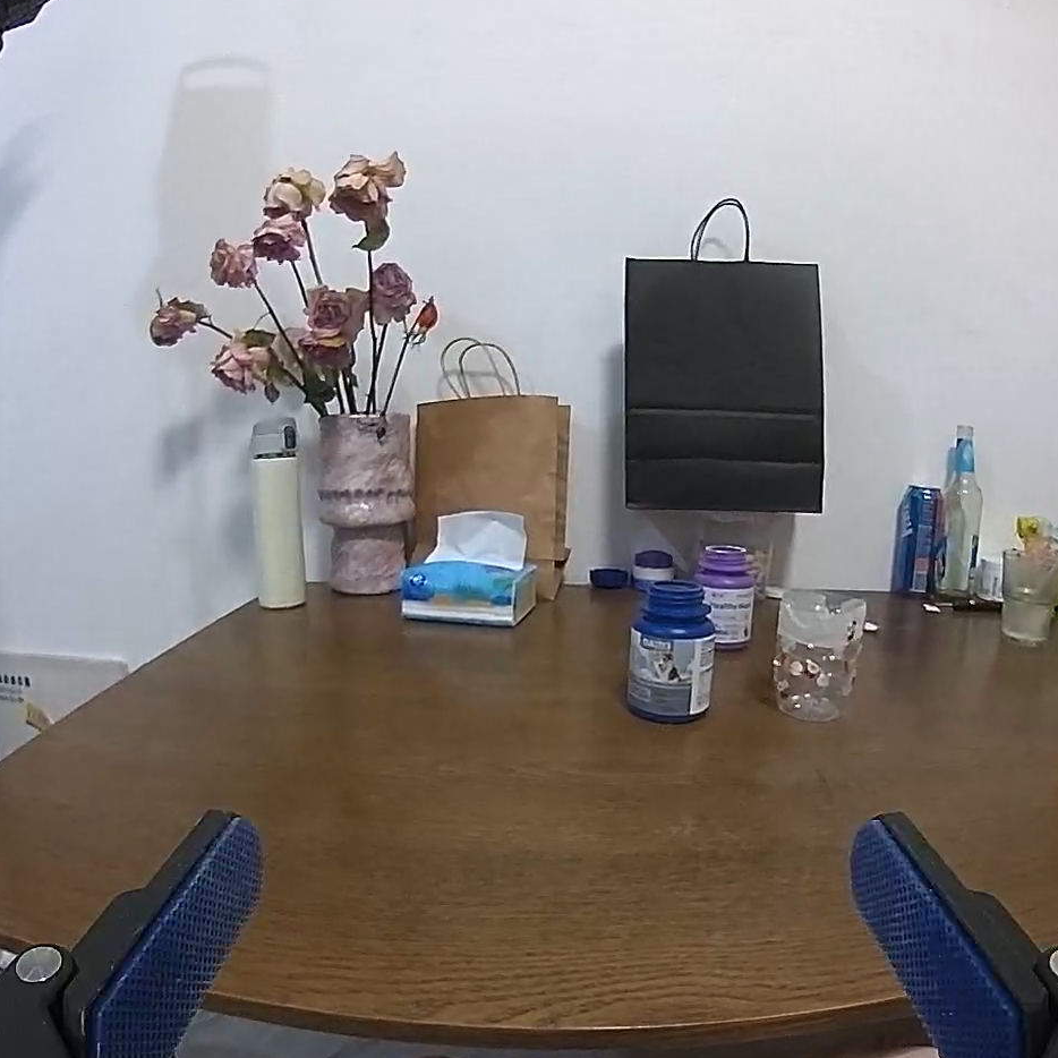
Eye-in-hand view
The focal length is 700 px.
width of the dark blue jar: 0.063 m.
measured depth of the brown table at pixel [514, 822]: 0.373 m.
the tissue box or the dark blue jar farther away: The tissue box.
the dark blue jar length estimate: 0.103 m.
